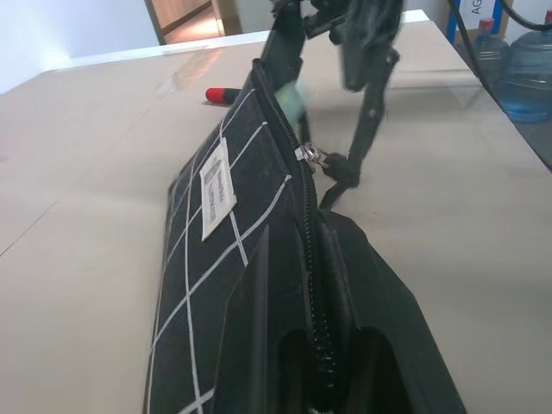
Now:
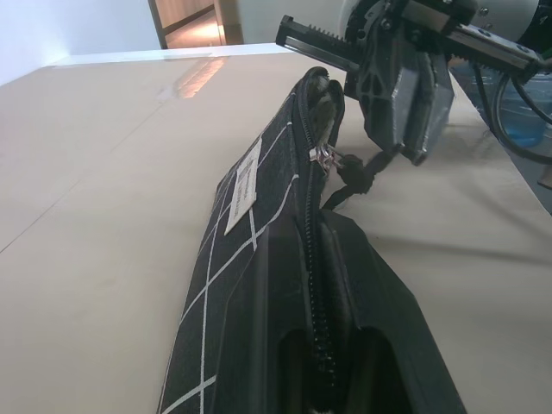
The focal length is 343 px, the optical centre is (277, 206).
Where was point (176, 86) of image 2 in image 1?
[174, 80]
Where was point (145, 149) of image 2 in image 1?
[145, 143]
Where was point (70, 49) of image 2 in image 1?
[70, 52]
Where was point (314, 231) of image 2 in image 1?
on the gripper
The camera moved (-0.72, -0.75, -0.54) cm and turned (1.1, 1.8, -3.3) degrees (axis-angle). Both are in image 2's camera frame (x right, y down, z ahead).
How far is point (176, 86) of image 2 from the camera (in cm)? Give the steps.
Same point in image 1: (174, 80)
Lens distortion: small
With the camera's turn undone = (174, 80) rotated by (-1.1, -1.8, 3.3) degrees = (170, 80)
Disparity in x = 170 - 176 = -6 px, too small to triangulate
Depth by eye ~ 52.1 cm
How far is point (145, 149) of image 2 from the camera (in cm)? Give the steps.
Same point in image 1: (145, 143)
Lens distortion: small
With the camera's turn undone = (145, 143) rotated by (-1.1, -1.8, 3.3) degrees = (137, 141)
Disparity in x = 137 - 145 = -8 px, too small to triangulate
Depth by eye ~ 36.5 cm
